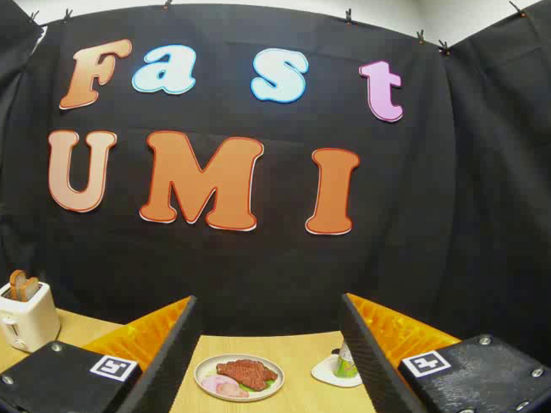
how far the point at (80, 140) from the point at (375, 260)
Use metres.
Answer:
1.137 m
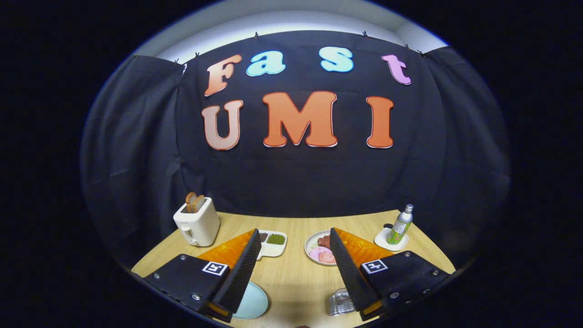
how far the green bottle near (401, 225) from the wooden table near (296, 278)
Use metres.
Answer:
0.396 m
